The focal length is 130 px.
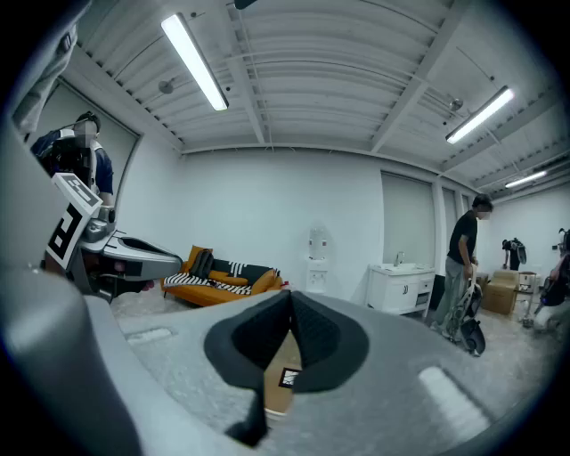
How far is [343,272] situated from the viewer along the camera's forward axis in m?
1.944

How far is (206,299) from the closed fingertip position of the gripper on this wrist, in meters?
1.808

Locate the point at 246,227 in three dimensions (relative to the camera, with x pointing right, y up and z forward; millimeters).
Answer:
(-672, -51, 2122)

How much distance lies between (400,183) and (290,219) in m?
2.300

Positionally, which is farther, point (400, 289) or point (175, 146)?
point (175, 146)

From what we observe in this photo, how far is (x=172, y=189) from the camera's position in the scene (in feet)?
7.657

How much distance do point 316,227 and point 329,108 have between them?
1.683m

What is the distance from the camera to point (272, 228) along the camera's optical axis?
209.1 cm

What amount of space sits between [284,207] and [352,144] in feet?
5.129

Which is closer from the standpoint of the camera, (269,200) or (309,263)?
(309,263)

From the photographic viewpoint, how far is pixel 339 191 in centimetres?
208.3

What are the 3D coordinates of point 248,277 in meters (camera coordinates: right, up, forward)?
(-0.600, -0.801, 1.911)

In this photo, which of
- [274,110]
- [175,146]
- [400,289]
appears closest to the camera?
[400,289]

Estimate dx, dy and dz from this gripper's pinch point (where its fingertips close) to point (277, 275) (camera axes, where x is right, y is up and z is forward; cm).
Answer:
(-15.3, -73.9, 189.1)

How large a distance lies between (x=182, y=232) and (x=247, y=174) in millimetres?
1683

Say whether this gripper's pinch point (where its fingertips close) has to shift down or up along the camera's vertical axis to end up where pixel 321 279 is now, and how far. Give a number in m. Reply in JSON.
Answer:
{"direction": "down", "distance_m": 0.683}

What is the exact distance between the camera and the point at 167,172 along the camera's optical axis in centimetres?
217.5

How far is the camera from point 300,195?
2.117 meters

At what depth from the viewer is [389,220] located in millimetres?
2070

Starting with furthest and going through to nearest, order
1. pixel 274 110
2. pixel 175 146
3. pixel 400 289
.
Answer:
pixel 175 146 → pixel 274 110 → pixel 400 289

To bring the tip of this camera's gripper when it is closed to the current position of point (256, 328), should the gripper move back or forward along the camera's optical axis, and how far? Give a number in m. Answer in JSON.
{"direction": "back", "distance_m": 0.034}

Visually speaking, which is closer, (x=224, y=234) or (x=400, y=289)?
(x=400, y=289)

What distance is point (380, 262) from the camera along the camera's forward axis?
1.916 metres

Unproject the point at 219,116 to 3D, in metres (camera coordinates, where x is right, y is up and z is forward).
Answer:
(-1.078, 1.711, 1.654)

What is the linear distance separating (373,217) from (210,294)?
2.608 m

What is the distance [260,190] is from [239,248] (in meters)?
1.028

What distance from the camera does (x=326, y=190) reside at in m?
2.100
